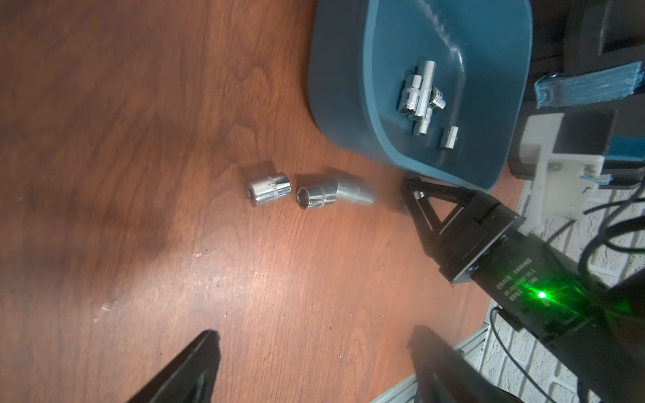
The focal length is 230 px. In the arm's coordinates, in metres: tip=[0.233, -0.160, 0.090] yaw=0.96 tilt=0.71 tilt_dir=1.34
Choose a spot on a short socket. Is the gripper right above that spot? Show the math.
Short socket: at (265, 190)
Going straight down, the gripper lands at: (246, 260)
Error right in the image ≈ 0.009 m
Error up in the image ≈ 0.047 m
Image right, in the arm's axes = (cos(yaw), sin(yaw)) = (cos(0.96), sin(0.96)) = (0.574, 0.819)
Image up, in the arm's axes = (-sin(yaw), cos(yaw)) = (-0.819, 0.574)
Move = error right × image right + error up × image up = 0.009 × (0.574, 0.819) + 0.047 × (-0.819, 0.574) = (-0.033, 0.034) m
Target = tip + move = (0.233, -0.160) + (-0.033, 0.034) = (0.200, -0.126) m
Length of the move = √((-0.033)² + 0.034²) = 0.047 m
Lined up (within 0.02 m)? 0.047 ≥ 0.02, so no
